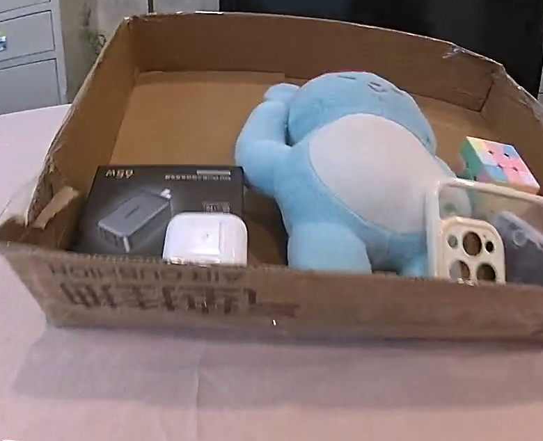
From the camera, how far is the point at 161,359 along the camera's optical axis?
20.6 cm

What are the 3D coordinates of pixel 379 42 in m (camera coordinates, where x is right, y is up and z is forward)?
(0.126, 0.208, 0.456)

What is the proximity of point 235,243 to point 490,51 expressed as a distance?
4.528 feet

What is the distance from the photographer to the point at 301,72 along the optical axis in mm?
481

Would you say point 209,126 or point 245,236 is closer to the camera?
point 245,236

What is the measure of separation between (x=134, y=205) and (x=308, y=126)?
0.384ft

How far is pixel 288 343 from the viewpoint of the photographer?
0.23 m

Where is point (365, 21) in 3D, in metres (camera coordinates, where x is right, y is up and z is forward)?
(0.287, 0.594, 1.156)

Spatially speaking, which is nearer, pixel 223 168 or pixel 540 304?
pixel 540 304

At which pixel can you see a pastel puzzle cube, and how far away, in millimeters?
(500, 164), 308 millimeters

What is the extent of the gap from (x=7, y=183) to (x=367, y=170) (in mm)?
393

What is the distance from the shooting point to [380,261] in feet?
0.78

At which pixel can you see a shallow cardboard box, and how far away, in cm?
[179,305], 20.7 cm

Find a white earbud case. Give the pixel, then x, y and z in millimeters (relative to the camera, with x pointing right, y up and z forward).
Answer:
(205,239), at (-32, -9, 207)

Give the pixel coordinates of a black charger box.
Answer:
[166, 201]

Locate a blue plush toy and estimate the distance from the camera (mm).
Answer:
(340,166), 234 mm

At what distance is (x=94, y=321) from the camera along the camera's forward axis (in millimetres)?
221

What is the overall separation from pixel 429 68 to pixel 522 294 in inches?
13.94

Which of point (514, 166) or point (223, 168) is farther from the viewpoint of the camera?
point (514, 166)

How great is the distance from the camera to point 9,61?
96.0 cm

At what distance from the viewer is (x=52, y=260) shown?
175mm

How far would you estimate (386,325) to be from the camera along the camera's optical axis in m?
0.22
